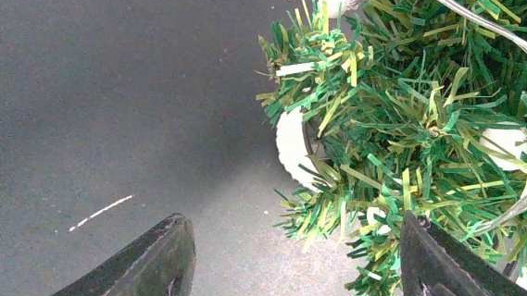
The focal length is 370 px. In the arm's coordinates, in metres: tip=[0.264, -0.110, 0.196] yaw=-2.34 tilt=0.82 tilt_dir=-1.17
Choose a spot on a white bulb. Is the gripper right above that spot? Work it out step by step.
White bulb: pixel (507, 139)
Going straight down, the gripper lands at: (199, 223)
Error right in the picture ≈ 0.044 m
Error up in the picture ≈ 0.023 m
Picture right, in the arm's axes = (cos(yaw), sin(yaw)) = (cos(-2.34), sin(-2.34)) = (-0.696, -0.718)
Picture up, in the arm's axes = (-sin(yaw), cos(yaw)) = (0.718, -0.696)
Move = error right × picture right + error up × picture up = 0.044 × (-0.696, -0.718) + 0.023 × (0.718, -0.696) = (-0.014, -0.048) m
Target = tip + move = (0.264, -0.110) + (-0.014, -0.048) = (0.250, -0.158) m
Distance to move = √((-0.014)² + (-0.048)²) = 0.050 m
Lined up (within 0.02 m)? 0.050 ≥ 0.02, so no
